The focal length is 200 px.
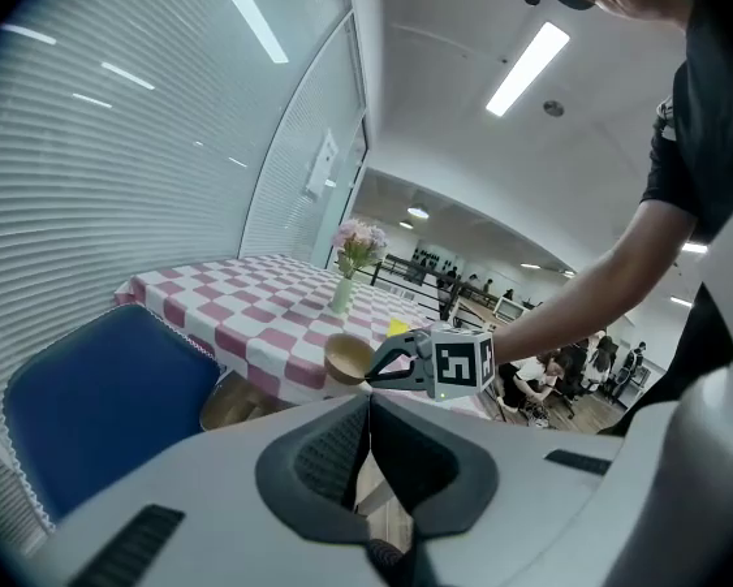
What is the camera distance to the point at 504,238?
12.632 feet

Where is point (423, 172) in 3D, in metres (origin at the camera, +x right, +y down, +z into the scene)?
(0.906, -1.949, 2.793)

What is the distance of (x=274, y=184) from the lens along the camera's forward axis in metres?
0.959

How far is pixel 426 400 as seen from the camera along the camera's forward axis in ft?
1.255

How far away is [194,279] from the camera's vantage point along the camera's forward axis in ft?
1.699

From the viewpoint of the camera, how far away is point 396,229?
4395mm

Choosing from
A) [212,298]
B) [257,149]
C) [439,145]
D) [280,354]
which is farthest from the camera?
[439,145]

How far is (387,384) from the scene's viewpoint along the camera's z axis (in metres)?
0.304

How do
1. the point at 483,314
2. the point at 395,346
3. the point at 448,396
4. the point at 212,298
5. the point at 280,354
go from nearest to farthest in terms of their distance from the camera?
the point at 448,396
the point at 395,346
the point at 280,354
the point at 212,298
the point at 483,314

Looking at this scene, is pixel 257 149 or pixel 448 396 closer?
pixel 448 396

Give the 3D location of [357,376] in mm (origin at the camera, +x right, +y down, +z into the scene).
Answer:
(-17, 150, 334)

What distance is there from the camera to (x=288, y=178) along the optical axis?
107.0cm

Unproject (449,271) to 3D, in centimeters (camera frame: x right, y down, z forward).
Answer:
(196.1, -53.2, 438.6)

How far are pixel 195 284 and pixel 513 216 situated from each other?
4045 mm

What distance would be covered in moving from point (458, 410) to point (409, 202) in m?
4.498

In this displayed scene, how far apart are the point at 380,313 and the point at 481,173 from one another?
332.0cm

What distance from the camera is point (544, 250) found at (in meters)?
2.889

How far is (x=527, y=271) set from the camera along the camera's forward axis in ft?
13.225

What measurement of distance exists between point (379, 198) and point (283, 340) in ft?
14.582

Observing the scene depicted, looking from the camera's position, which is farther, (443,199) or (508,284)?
(508,284)

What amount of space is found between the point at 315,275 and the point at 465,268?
4149 mm

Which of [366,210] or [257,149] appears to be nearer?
[257,149]

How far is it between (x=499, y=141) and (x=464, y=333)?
4136 mm
